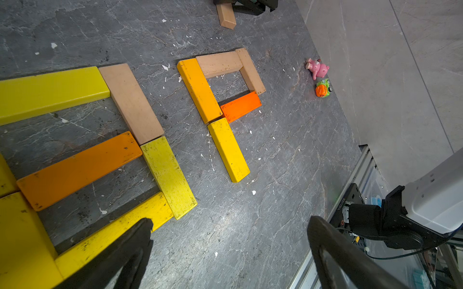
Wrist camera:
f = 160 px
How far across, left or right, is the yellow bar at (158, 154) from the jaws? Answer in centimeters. 8.3 centimeters left.
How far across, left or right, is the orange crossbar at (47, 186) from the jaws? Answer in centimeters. 15.4 centimeters left.
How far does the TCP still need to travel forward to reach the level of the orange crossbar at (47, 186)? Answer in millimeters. 42 millimeters.
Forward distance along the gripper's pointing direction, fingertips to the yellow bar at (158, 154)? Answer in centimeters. 9.6 centimeters.
